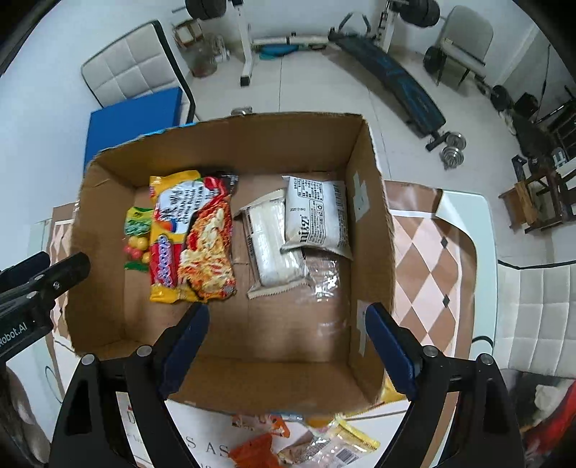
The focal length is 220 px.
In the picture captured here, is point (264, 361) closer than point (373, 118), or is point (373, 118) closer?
point (264, 361)

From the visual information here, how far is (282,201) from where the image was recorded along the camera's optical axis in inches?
10.30

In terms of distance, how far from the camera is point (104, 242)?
0.772 ft

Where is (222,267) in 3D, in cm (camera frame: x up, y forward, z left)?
(-2.9, 25.0, 8.0)

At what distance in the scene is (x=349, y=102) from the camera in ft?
4.128

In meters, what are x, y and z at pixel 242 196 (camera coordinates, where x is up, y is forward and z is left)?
(0.064, 0.294, 0.066)

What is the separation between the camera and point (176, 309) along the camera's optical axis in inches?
10.40

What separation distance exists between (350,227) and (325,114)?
0.454 feet

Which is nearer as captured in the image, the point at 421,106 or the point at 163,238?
the point at 163,238

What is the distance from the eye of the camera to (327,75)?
133.3 cm

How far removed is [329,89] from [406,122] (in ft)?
1.941

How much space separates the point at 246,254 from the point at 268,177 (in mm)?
110

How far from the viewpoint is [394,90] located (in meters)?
1.171

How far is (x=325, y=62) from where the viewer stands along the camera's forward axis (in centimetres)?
137.4

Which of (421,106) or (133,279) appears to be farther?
(421,106)

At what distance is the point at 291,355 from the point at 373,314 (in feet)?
0.639

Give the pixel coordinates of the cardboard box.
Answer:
(363,161)

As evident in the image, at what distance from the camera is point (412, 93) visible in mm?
1159
